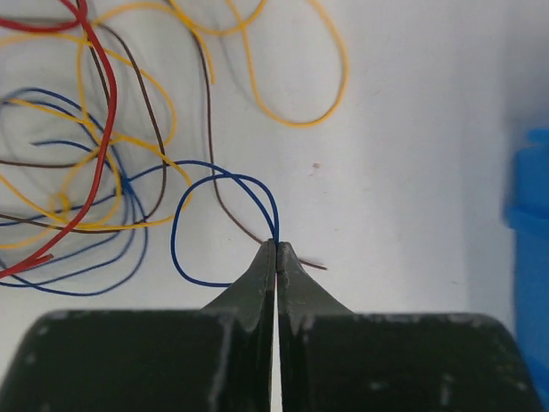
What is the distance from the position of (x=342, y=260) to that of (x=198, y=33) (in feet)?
0.56

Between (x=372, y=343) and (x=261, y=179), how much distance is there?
0.637 ft

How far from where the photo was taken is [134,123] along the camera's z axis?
0.670 feet

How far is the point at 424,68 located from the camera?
22.2 centimetres

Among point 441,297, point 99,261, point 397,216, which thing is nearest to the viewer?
point 99,261

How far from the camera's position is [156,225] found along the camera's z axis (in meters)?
0.22

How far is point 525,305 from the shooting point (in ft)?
0.86

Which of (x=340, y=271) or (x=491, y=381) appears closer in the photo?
(x=491, y=381)

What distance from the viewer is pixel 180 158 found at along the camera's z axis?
21.3cm

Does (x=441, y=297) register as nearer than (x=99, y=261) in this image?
No

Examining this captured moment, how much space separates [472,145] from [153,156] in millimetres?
213

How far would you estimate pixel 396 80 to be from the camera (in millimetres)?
221

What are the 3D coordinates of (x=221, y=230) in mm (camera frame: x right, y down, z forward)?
(-34, 16, 227)

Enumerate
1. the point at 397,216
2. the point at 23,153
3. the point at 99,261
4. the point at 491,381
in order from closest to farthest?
the point at 491,381 < the point at 23,153 < the point at 99,261 < the point at 397,216

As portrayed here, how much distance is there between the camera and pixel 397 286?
0.839ft

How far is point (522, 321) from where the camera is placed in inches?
10.61

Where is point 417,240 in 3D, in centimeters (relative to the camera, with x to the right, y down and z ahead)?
(10.4, 2.5, 25.0)

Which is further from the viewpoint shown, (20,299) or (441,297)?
(441,297)

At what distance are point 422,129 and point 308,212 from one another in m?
0.10

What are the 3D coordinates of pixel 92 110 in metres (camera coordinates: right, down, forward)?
(-0.104, -0.055, 0.199)

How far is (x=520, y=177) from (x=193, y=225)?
0.23m

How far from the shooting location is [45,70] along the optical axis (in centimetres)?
19.2

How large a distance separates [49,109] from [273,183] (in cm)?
13.5
